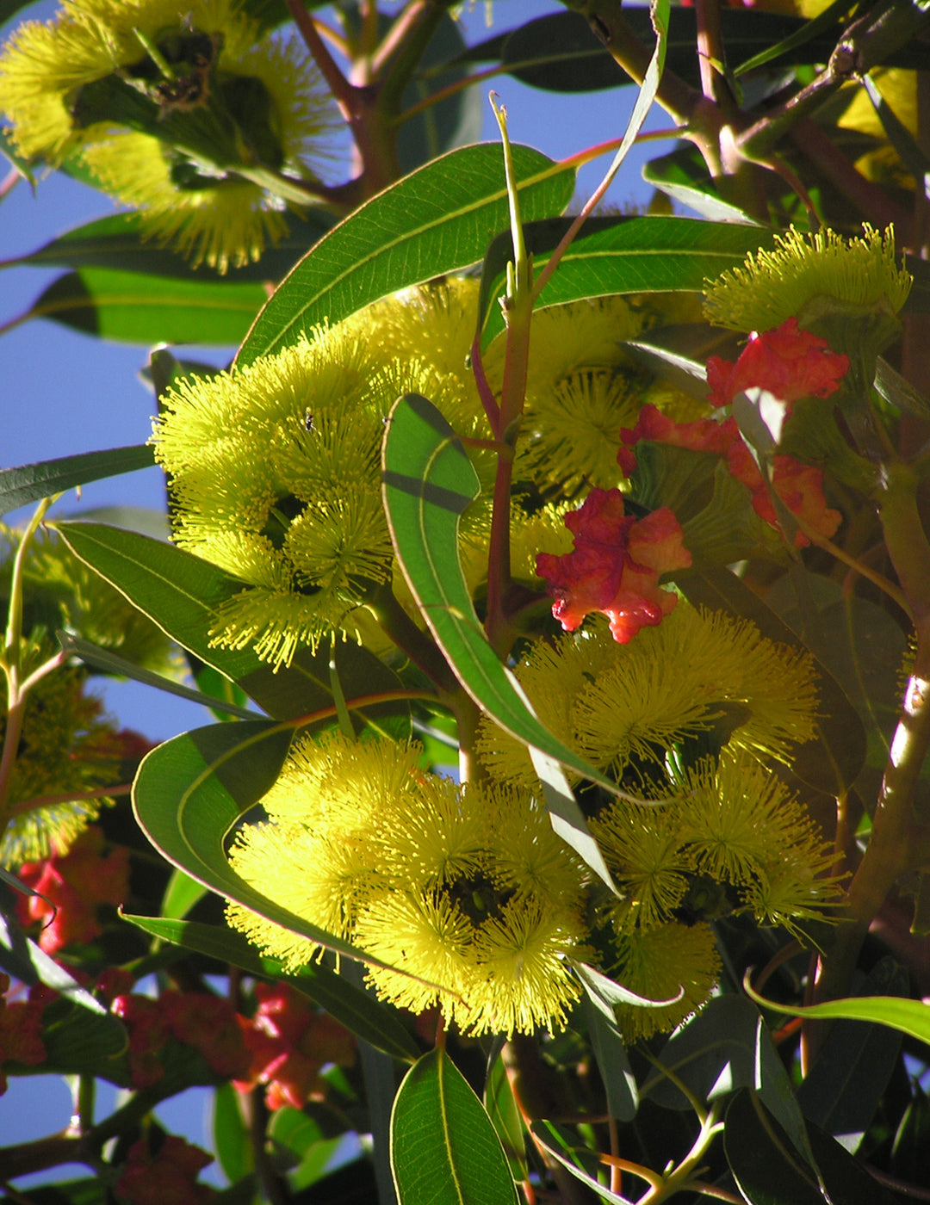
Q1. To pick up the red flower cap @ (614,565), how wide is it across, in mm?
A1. 38

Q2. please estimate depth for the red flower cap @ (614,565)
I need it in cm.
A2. 46.9

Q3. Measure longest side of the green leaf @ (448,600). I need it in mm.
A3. 131

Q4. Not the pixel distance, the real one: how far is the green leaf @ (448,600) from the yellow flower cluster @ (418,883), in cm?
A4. 9.5

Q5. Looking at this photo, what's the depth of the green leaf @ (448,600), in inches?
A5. 16.6

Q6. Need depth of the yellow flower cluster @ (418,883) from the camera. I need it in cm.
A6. 47.6

